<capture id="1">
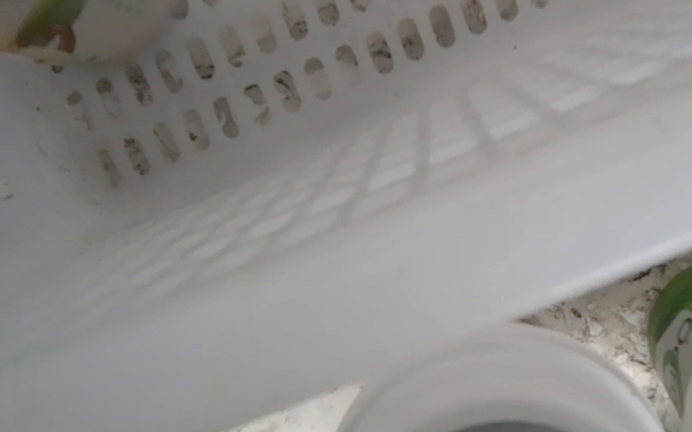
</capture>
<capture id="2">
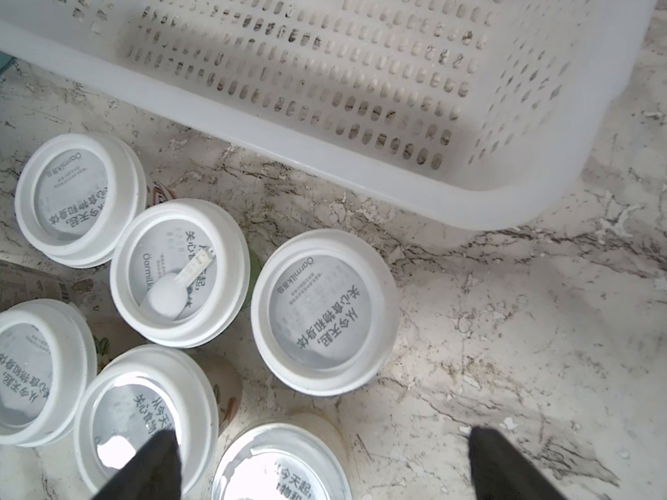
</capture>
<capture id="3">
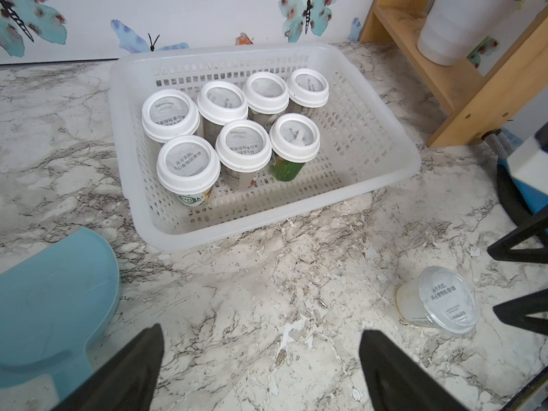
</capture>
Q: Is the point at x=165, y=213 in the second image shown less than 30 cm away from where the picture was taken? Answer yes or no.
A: yes
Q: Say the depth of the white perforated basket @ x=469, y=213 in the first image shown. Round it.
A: 5 cm
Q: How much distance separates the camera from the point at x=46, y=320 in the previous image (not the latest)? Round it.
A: 19 cm
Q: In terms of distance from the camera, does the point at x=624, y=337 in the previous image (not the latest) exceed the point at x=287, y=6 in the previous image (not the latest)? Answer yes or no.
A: no
